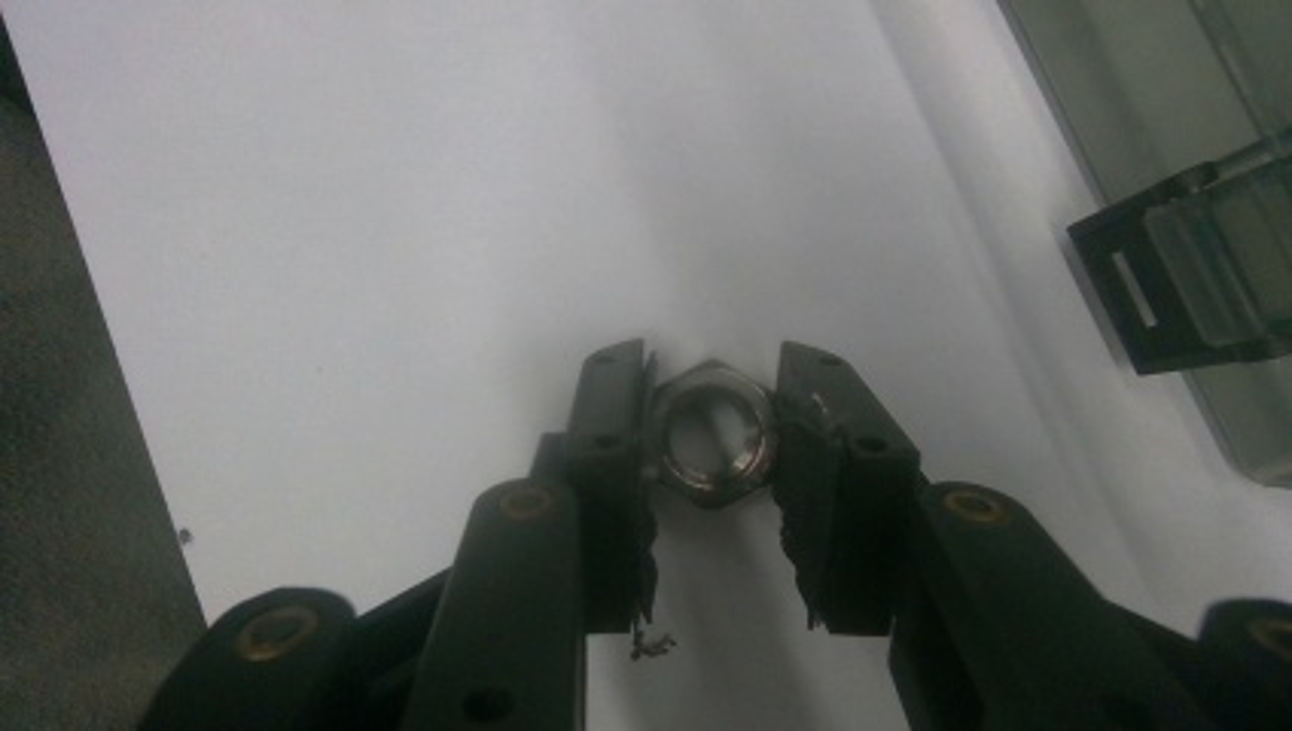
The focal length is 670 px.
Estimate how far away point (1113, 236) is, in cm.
9.9
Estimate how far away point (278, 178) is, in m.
0.12
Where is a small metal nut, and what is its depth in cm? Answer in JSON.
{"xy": [711, 424], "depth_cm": 9.6}
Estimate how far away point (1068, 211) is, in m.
0.11
